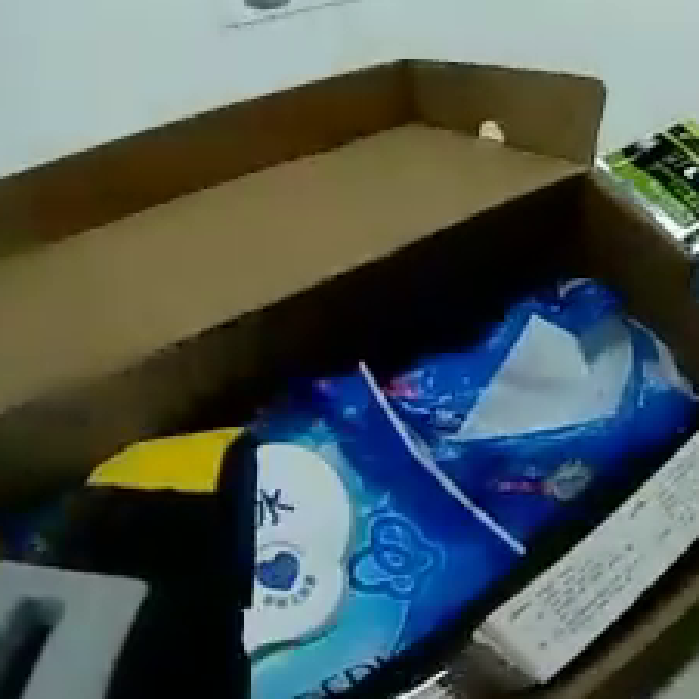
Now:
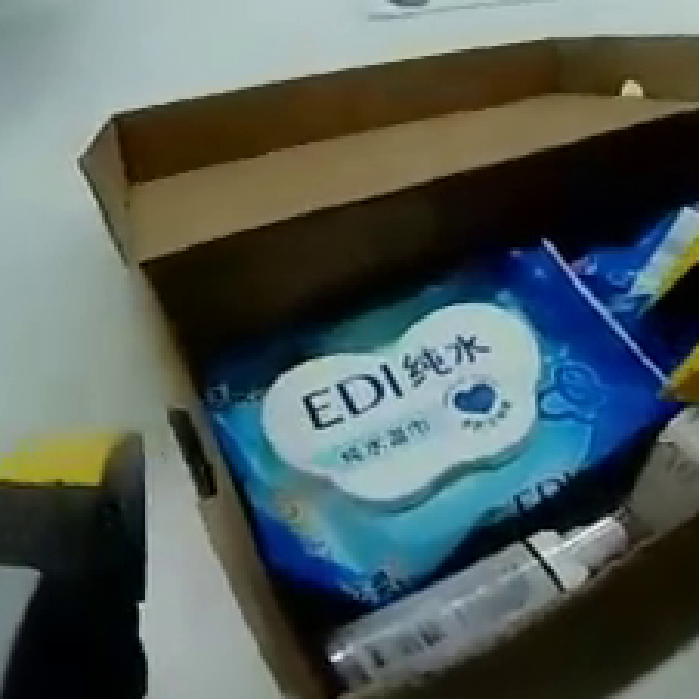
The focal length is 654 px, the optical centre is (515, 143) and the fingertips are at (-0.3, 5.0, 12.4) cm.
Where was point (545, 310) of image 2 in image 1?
[363, 452]
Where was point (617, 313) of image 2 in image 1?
[442, 461]
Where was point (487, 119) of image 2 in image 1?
[329, 166]
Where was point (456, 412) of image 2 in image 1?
[258, 585]
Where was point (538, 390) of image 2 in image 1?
[350, 556]
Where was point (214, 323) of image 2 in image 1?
[14, 484]
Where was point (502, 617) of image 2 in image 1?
out of view
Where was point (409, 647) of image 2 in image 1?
out of view
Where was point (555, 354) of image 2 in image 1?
[374, 503]
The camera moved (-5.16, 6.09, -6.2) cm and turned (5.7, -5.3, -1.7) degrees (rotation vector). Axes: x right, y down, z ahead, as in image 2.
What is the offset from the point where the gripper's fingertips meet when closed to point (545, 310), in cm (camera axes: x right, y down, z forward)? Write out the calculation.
In image 1: (363, 452)
Lens distortion: too large to triangulate
Depth ≈ 26.7 cm
Right of the camera ≈ 1.3 cm
Down from the camera ≈ 7.0 cm
From the fingertips = (right, down, depth) - fingertips = (1.3, 7.0, 26.7) - (-0.3, 5.0, 12.4) = (1.6, 2.0, 14.3) cm
Would the fingertips close on that exact spot? no
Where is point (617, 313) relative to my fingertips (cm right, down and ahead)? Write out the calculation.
In image 1: (442, 461)
Lens distortion: too large to triangulate
Depth ≈ 26.1 cm
Right of the camera ≈ 4.2 cm
Down from the camera ≈ 7.0 cm
From the fingertips = (right, down, depth) - fingertips = (4.2, 7.0, 26.1) - (-0.3, 5.0, 12.4) = (4.5, 2.0, 13.7) cm
Would the fingertips close on that exact spot? no
